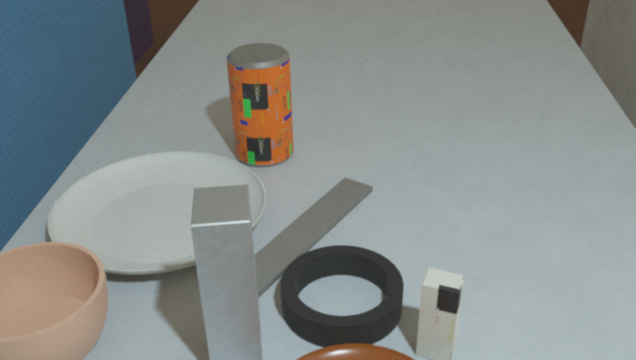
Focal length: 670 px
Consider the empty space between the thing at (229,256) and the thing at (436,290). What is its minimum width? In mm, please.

Around 114 mm

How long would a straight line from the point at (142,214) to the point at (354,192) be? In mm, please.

Around 213 mm

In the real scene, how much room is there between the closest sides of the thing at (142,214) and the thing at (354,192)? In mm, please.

Around 17 mm

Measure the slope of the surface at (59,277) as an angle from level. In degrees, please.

Around 75°

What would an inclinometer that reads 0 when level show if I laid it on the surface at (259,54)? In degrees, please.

Around 0°

